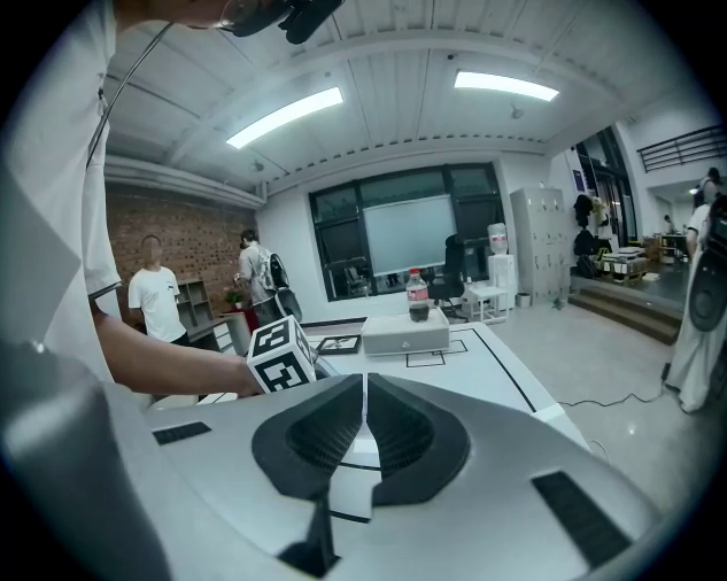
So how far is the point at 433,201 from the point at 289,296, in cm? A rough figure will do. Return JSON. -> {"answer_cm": 284}
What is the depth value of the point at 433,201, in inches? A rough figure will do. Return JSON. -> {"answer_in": 111}
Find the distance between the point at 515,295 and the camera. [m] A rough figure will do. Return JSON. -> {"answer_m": 2.32}
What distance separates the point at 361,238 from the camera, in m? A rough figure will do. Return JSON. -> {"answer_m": 3.11}
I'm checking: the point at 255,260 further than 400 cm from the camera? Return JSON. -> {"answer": false}
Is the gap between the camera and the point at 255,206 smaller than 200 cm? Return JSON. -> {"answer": false}
